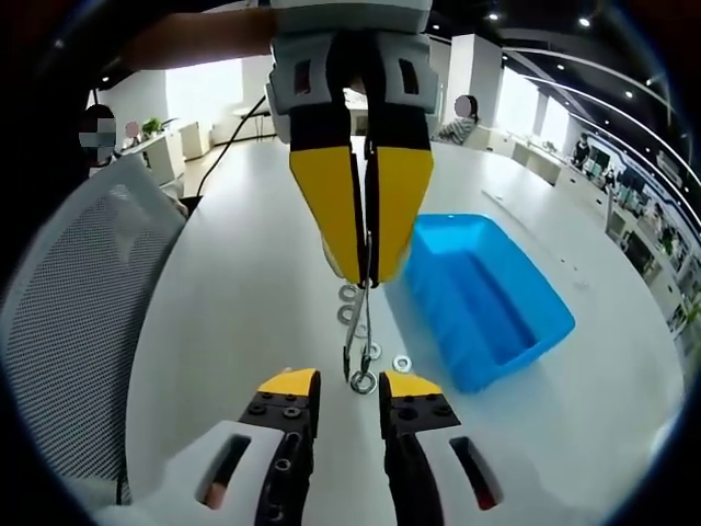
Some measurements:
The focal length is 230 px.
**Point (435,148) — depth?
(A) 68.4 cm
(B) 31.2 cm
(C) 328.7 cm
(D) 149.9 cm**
A

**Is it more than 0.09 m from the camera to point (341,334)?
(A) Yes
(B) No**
A

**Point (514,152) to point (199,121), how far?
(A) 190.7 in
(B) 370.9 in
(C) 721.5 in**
A

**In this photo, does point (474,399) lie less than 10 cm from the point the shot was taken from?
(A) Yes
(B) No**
B

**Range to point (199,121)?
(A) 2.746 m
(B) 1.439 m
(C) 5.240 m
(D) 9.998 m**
A

